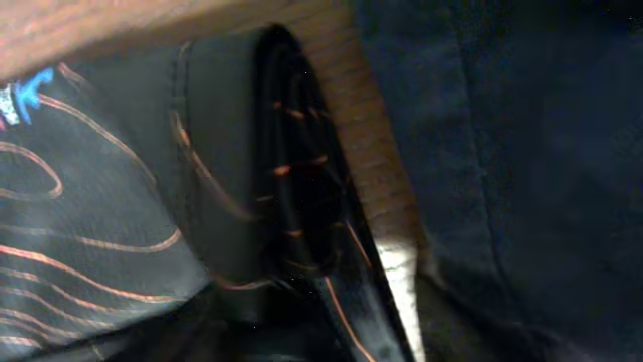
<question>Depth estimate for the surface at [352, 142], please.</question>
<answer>Roughly 85 mm.</answer>
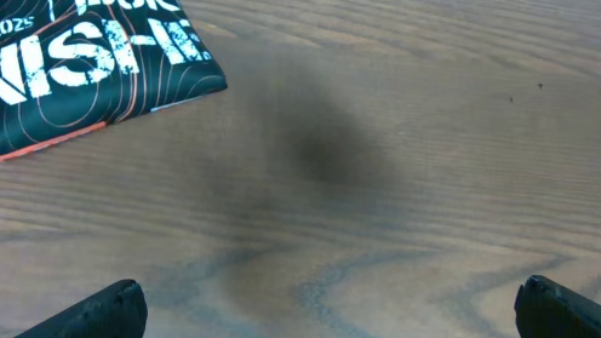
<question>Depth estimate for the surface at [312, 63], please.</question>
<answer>Roughly 348 mm.</answer>
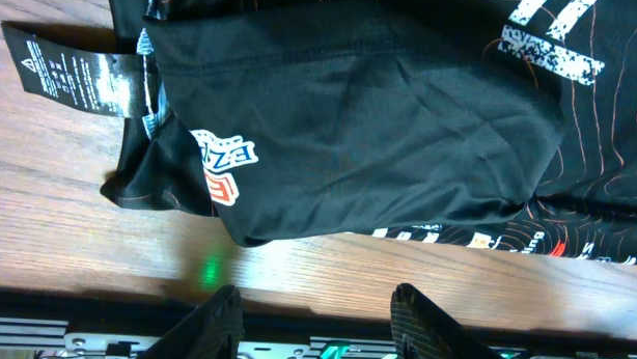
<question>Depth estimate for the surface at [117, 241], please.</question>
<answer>Roughly 223 mm.</answer>
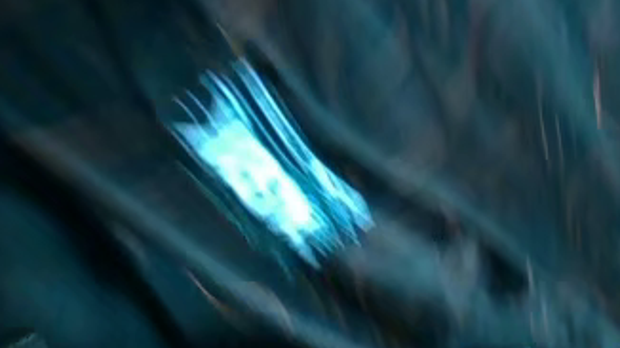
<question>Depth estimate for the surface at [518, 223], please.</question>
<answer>Roughly 316 mm.</answer>
